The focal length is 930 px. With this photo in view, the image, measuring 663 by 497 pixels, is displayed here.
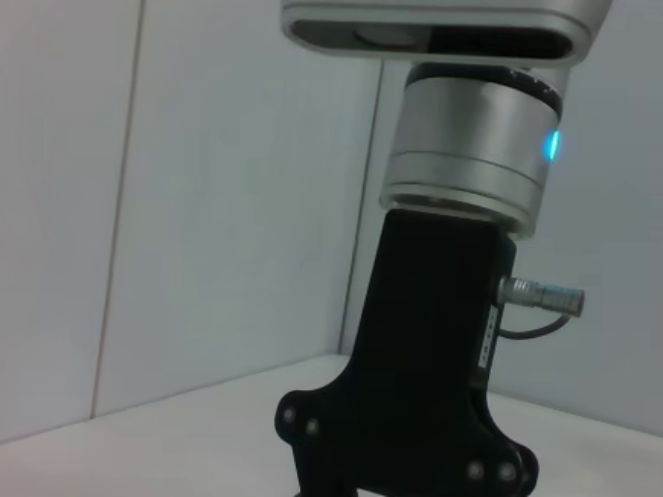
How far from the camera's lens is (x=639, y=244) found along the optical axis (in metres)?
0.865

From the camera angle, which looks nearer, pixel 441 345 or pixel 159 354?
pixel 441 345

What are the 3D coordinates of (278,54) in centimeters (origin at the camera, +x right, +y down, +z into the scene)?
(-4.5, -16.5, 79.1)

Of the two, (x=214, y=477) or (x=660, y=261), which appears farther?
(x=660, y=261)

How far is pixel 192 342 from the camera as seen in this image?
0.763 metres

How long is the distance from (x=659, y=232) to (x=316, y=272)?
32.9 centimetres

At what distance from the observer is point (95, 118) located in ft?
2.005

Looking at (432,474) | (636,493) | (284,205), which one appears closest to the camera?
(432,474)

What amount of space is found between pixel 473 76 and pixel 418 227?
51 mm

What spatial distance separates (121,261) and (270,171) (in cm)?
19.5

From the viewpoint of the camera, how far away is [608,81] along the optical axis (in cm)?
86.5

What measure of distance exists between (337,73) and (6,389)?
17.58 inches

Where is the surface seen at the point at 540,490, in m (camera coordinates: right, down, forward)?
(0.149, 0.173, 0.663)

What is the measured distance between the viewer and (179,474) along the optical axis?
23.26 inches

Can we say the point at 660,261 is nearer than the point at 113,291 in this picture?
No

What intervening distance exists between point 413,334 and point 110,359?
1.391 feet

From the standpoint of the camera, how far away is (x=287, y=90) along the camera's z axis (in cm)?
81.5

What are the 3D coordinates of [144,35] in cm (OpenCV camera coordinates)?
(-12.7, -14.5, 63.8)

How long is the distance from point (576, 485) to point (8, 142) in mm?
458

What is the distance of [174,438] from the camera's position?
658 millimetres

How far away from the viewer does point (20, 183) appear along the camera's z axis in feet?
1.859

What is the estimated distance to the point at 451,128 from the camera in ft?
0.964

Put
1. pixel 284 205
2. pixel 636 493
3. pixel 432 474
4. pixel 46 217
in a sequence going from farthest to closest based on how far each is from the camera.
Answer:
pixel 284 205
pixel 636 493
pixel 46 217
pixel 432 474
